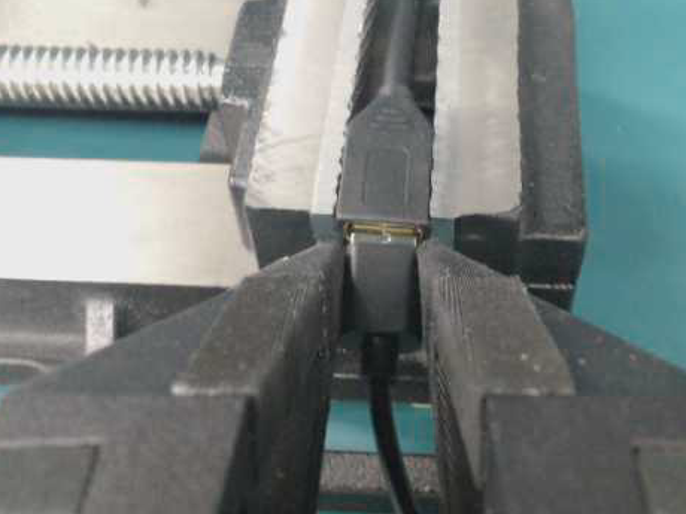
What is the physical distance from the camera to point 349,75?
0.20 m

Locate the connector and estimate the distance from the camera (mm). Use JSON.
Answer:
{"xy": [384, 170], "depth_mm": 181}

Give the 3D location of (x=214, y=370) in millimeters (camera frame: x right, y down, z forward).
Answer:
(-13, 11, 95)

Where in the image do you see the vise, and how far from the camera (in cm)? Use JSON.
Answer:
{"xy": [540, 119], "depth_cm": 19.9}

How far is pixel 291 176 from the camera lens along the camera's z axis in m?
0.18

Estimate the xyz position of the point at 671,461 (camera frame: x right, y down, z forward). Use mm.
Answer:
(27, 17, 78)

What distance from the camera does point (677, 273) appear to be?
0.756 ft

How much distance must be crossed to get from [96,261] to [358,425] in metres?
0.07

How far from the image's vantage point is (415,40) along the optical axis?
20.9 centimetres

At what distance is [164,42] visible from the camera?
0.24m

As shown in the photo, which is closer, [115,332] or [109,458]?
[109,458]

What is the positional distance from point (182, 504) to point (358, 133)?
121 millimetres

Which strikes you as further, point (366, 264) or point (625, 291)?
point (625, 291)

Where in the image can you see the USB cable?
(398, 484)

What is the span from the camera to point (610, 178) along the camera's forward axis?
0.25m

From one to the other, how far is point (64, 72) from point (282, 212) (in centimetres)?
7.0

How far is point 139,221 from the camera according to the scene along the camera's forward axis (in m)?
0.21

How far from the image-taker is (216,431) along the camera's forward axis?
83 mm

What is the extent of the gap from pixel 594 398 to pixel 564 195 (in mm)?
104

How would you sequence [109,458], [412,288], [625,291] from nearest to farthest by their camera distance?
[109,458] → [412,288] → [625,291]
